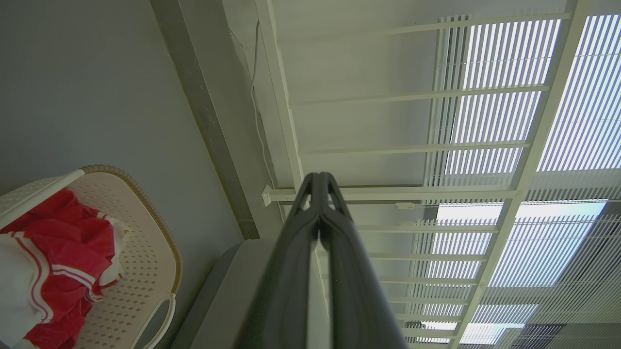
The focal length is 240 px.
Q: What's the camera depth reading for pixel (75, 53)? Reply in plain English.
A: Roughly 397 millimetres from the viewpoint.
Q: Which one is more in the foreground, pixel (132, 275) or pixel (300, 116)? Reply in plain English.
A: Pixel (132, 275) sits closer.
Q: From the camera's point of view, which is nearer: pixel (464, 291) or pixel (546, 84)? Reply in plain English.
A: Pretty sure it's pixel (546, 84).
Q: Pixel (418, 150) — depth? Reply in plain English.
A: I'd say 812 millimetres.
